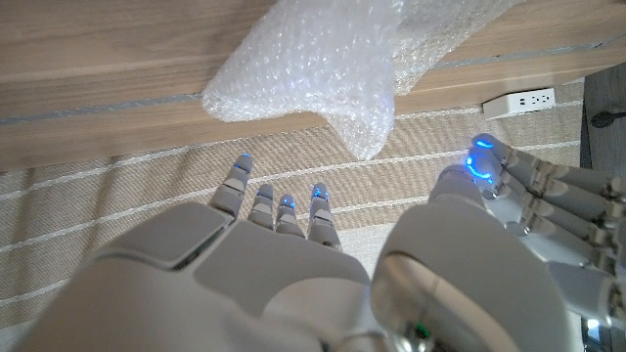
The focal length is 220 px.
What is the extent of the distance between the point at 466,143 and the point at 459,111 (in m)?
0.085

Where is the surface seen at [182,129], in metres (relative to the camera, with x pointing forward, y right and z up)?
(0.399, -0.247, 0.092)

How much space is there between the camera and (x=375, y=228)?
1.984ft

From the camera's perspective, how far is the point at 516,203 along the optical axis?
6.00 inches

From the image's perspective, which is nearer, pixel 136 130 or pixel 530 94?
pixel 136 130

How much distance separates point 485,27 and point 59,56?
39.8 cm

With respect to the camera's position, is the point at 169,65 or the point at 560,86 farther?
the point at 560,86

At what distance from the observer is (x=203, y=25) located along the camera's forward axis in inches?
6.57

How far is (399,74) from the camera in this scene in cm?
30.4

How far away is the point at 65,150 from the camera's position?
1.324 ft

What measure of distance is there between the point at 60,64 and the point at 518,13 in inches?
16.69

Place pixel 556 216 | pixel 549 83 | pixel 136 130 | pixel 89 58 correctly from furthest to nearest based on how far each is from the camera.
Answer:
pixel 549 83, pixel 136 130, pixel 89 58, pixel 556 216

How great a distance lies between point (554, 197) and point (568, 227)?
0.022 meters

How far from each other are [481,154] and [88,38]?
303mm

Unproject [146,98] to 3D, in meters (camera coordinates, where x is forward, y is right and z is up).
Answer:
(0.263, -0.206, 0.095)

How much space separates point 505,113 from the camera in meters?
0.563

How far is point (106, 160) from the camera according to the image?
1.685 feet

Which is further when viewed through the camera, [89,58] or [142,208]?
[142,208]

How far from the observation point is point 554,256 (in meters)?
0.149

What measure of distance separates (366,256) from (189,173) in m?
0.506

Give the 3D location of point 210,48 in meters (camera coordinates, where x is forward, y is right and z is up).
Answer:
(0.193, -0.094, 0.111)

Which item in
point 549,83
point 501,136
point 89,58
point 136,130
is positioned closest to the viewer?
point 89,58

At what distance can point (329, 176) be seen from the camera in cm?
58.5
